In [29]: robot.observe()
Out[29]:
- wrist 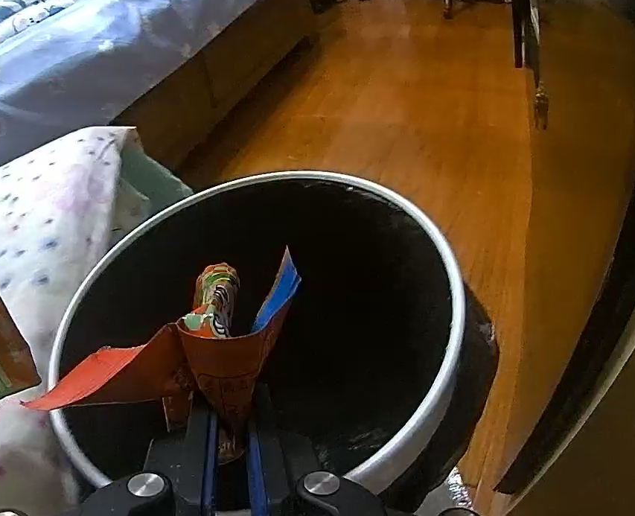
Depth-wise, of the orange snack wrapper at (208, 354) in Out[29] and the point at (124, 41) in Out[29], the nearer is the orange snack wrapper at (208, 354) in Out[29].
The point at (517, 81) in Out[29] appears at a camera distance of 126.9 centimetres.
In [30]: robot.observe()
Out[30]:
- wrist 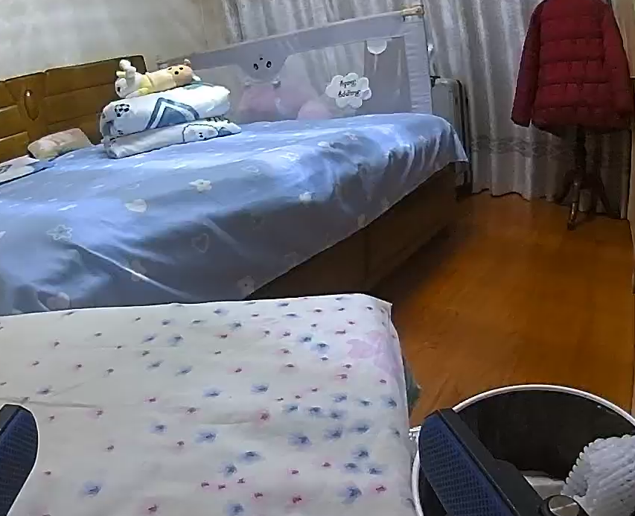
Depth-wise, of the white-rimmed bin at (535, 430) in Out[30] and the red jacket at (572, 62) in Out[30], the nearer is the white-rimmed bin.
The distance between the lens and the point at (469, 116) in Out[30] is 241.8 centimetres.
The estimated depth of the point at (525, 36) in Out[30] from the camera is 206.0 centimetres.
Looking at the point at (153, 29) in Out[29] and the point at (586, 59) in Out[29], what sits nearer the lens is the point at (586, 59) in Out[29].
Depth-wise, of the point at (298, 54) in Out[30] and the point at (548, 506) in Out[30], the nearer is the point at (548, 506) in Out[30].
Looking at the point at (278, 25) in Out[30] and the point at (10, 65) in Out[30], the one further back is the point at (278, 25) in Out[30].
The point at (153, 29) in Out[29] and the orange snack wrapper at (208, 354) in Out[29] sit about 105.5 centimetres from each other.
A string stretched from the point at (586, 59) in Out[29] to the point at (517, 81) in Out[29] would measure 123.5 centimetres.
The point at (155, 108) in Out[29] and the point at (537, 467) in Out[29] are 101.4 centimetres apart.
